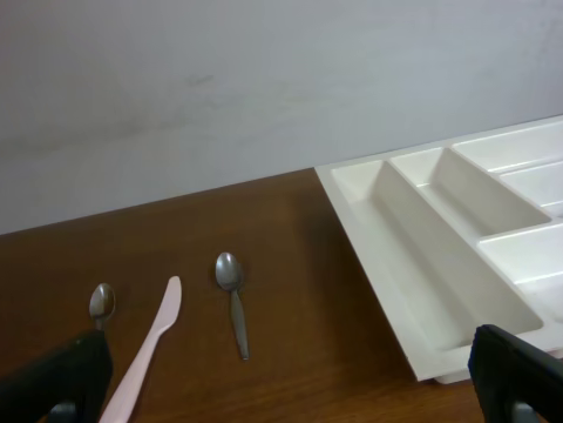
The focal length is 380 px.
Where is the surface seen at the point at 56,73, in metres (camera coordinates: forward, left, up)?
(0.536, 0.312, 0.192)

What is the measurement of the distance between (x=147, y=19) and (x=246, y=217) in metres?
0.301

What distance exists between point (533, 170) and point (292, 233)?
28.1 cm

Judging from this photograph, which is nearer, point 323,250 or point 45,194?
point 323,250

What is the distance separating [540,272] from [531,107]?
438 millimetres

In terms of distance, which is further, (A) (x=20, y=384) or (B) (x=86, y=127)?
(B) (x=86, y=127)

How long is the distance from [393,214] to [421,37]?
0.297m

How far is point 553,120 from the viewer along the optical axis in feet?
1.671

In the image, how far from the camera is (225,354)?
1.047 feet

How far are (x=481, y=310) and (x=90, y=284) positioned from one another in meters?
0.409

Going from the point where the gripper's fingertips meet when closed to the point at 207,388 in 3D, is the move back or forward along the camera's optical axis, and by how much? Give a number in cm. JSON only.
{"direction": "forward", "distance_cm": 19.9}

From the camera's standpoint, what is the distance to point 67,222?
613 millimetres

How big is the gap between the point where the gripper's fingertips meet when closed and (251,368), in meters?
0.228

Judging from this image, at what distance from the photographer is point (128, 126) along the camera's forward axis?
57.7 centimetres

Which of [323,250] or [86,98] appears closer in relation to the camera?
[323,250]

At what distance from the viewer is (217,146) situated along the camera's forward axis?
606 mm

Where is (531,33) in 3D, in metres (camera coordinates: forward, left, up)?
(0.584, -0.396, 0.281)

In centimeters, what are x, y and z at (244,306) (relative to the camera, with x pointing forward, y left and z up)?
(36.7, 3.5, -9.1)

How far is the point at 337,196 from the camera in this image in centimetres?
43.2

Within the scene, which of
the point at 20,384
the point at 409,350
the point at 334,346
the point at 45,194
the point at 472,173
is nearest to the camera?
the point at 20,384

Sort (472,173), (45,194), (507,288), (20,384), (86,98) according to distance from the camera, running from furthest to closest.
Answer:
(45,194) > (86,98) > (472,173) > (507,288) > (20,384)

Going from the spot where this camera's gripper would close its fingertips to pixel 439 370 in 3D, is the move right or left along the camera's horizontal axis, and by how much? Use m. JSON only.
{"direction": "right", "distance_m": 0.092}

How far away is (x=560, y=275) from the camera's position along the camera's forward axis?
0.326m

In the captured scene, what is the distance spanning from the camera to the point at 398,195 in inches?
17.94

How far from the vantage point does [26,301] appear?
1.445ft

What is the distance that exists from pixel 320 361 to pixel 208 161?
40.2cm

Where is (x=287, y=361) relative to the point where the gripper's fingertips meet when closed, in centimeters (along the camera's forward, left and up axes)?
(20.7, -0.3, -8.5)
